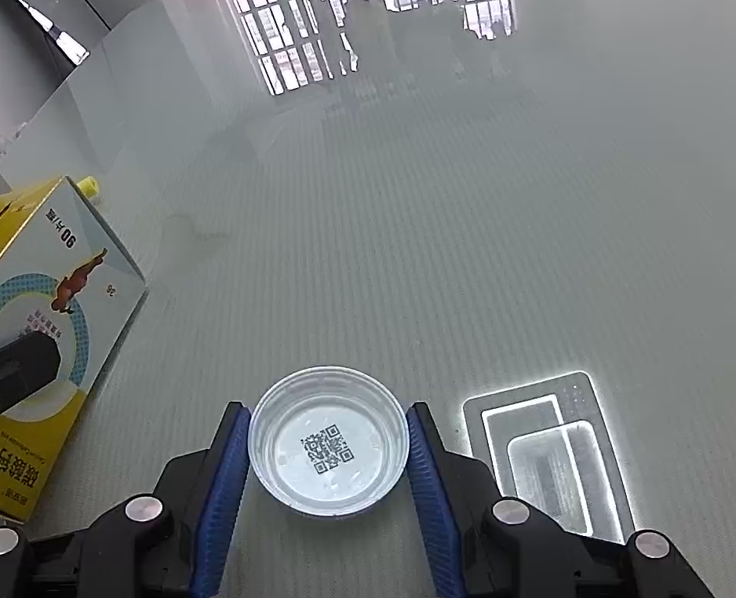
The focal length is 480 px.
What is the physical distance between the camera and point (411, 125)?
0.223 meters

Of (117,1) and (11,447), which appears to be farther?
(117,1)

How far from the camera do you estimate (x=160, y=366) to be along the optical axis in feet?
0.541

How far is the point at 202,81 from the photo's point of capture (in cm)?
33.9

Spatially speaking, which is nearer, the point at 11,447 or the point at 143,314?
the point at 11,447

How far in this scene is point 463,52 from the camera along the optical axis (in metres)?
0.267

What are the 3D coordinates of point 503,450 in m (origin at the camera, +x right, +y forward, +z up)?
(0.036, 0.120, -0.040)

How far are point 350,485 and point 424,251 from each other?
0.292 feet

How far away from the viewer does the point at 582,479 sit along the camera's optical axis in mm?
110

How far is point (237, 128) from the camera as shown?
10.46 inches

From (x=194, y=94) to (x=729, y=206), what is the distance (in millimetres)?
345

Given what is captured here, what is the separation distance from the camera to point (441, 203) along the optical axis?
0.604 feet

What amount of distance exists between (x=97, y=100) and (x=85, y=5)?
1.880 metres

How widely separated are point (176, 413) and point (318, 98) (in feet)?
0.645

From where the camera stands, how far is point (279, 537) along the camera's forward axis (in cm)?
11.8

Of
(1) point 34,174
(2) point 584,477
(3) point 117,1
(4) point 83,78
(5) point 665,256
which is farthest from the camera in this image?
(3) point 117,1

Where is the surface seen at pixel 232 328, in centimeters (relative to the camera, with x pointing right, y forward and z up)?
(-4.8, 16.8, -1.1)
